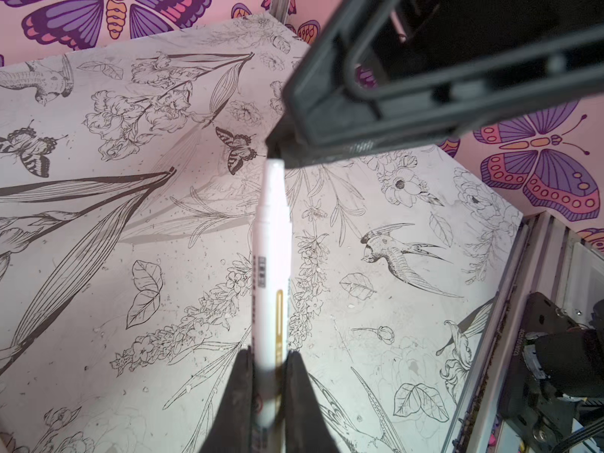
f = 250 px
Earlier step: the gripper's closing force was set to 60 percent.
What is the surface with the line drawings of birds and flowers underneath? It is under the slim white pen-like object and the black gripper parts.
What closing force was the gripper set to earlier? The gripper's closing force was set to 60 percent.
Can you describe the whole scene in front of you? A white pen-like object is in the middle of the view, with dark gripper fingers at the bottom and a large black gripper-like part reaching in from the upper right. Behind it is a pale surface covered with black line drawings of plants, birds and butterflies. Pink material with purple and orange butterflies shows around the edges, and a metal rail with black parts runs along the right side.
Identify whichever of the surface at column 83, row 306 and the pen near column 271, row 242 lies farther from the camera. the surface at column 83, row 306
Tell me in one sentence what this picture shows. A slim white pen-like object stands upright between black gripper parts, above a white surface printed with line drawings of birds, leaves and flowers.
